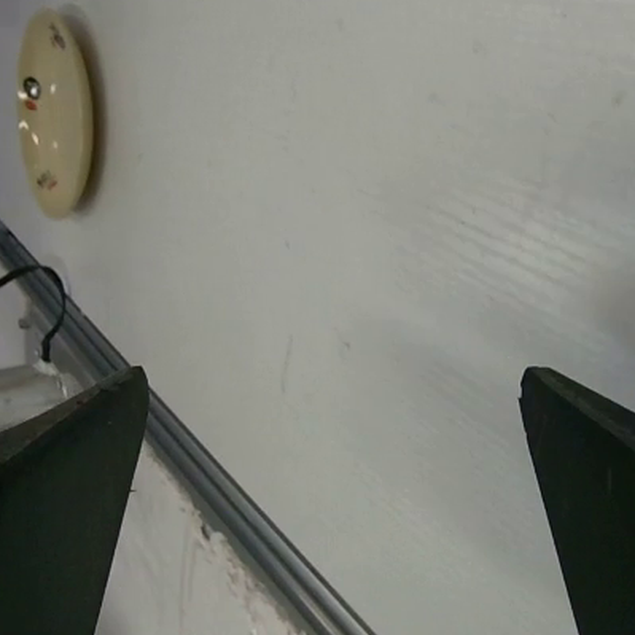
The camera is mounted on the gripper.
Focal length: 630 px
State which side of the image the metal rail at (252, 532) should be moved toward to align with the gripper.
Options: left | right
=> right
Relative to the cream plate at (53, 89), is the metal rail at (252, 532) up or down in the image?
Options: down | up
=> down
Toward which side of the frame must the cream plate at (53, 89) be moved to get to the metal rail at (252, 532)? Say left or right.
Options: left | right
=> right
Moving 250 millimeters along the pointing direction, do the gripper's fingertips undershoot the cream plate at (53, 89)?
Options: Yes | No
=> Yes
